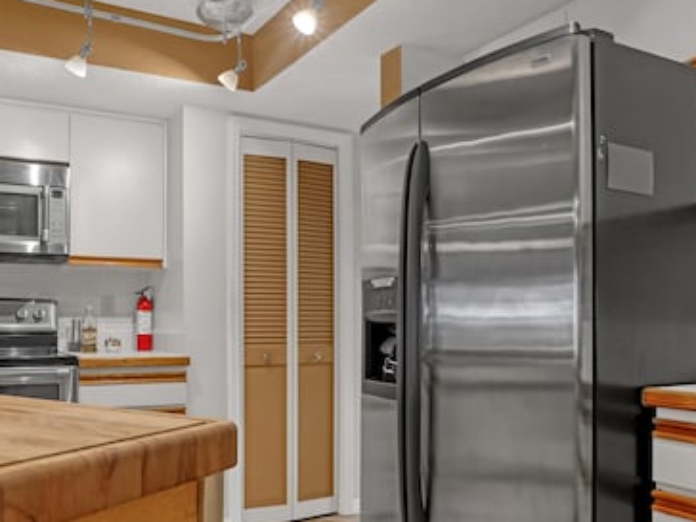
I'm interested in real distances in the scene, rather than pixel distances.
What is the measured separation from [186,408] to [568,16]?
95.2 inches

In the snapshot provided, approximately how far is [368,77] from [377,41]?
1.41 feet

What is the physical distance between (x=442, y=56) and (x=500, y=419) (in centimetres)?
167

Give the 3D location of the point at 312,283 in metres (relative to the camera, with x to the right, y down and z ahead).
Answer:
(-0.21, 0.13, 3.93)

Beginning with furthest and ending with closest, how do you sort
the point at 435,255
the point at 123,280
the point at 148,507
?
the point at 123,280 → the point at 435,255 → the point at 148,507

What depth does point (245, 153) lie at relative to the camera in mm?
3772

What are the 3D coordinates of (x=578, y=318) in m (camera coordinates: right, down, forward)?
(0.55, 0.14, 1.76)

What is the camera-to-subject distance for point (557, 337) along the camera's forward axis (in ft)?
5.92

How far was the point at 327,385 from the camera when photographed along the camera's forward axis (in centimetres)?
395

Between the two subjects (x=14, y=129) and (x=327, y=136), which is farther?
(x=327, y=136)

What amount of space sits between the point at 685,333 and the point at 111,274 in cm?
294

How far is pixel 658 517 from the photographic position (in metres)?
1.77

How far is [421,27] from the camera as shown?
270cm

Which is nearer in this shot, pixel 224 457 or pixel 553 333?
pixel 224 457

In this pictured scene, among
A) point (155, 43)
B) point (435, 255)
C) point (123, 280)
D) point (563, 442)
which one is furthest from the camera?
point (123, 280)

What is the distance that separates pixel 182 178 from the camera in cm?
359

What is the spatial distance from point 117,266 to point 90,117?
80 cm

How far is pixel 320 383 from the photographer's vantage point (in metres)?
3.92

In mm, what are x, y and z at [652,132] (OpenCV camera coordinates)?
(778, -328, 1933)

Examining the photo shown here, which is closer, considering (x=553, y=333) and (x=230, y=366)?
(x=553, y=333)

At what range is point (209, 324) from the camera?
141 inches

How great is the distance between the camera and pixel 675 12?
221 cm

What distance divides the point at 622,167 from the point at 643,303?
344mm
